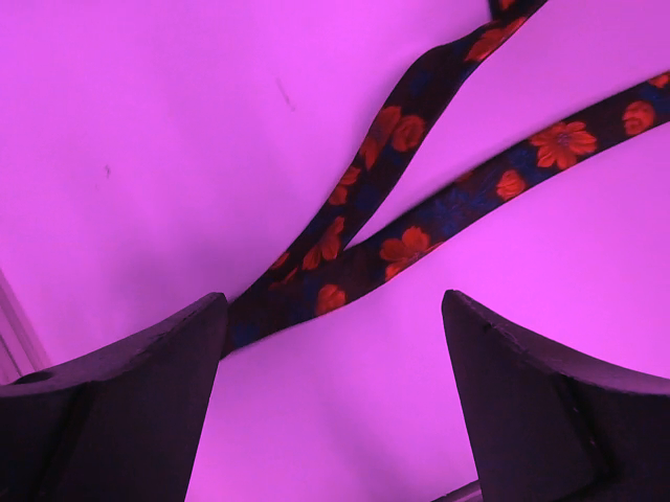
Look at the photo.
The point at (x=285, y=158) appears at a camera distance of 292 millimetres.
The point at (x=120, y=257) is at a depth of 296 millimetres.
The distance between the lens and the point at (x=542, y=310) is 287 millimetres.
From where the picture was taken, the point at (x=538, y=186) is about 284 millimetres away.
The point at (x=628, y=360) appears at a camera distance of 287 millimetres.
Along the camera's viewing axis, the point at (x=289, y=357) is 295 millimetres out.
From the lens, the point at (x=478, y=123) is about 284 millimetres away.
